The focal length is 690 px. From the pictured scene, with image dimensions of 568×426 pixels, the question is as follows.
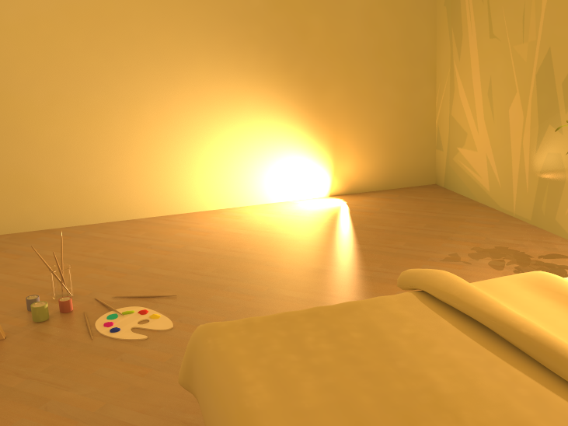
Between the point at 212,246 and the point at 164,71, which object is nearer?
the point at 212,246

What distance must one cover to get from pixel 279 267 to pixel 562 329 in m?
1.97

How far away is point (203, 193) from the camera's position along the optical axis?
15.9 feet

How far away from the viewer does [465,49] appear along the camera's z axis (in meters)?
4.72

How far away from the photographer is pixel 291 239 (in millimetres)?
4177

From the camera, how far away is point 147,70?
14.9 ft

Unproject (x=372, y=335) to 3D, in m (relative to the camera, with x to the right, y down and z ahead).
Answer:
(0.25, 0.34, 1.92)

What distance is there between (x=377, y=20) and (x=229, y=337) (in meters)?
3.52

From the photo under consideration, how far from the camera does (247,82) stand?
15.6 feet

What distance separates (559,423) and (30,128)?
3803 millimetres

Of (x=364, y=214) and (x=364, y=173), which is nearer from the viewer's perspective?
(x=364, y=214)

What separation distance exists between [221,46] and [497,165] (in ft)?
6.58

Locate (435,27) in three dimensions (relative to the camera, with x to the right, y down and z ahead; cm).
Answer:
(112, -137, 505)

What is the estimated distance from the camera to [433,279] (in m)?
2.16

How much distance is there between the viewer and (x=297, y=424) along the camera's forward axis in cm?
153

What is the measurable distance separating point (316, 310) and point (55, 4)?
311 centimetres

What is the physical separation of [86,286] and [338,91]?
234 cm

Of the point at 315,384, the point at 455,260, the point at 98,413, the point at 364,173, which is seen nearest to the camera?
the point at 315,384

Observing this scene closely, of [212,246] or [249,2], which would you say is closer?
[212,246]

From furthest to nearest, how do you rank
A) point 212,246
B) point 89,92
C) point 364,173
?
point 364,173 > point 89,92 > point 212,246

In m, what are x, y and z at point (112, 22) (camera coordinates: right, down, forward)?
(-1.11, -1.23, 4.39)

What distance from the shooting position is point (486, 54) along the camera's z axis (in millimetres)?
4482

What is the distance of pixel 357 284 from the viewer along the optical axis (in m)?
3.43
